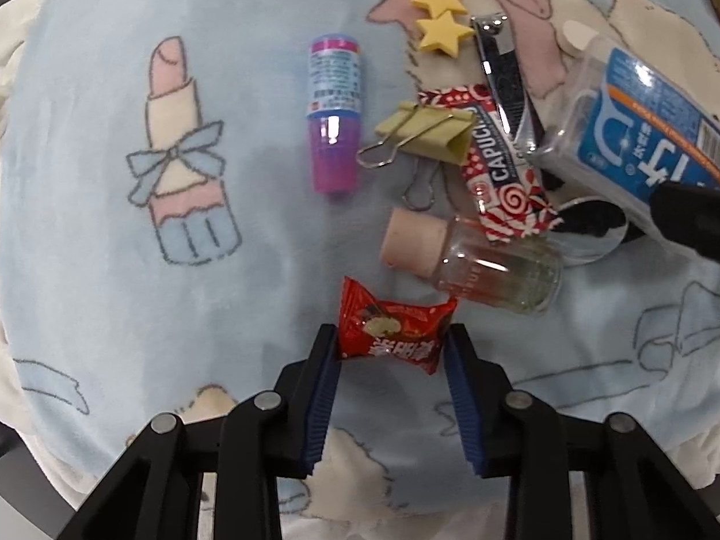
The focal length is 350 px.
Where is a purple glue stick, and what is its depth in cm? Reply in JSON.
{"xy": [333, 115], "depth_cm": 10.4}
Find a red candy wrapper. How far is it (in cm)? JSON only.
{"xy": [393, 331], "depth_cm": 10.3}
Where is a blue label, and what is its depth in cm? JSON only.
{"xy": [655, 132], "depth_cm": 8.3}
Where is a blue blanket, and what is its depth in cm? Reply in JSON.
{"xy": [97, 265], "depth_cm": 10.5}
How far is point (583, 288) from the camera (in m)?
0.122
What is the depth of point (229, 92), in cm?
10.8
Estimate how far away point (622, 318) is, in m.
0.124
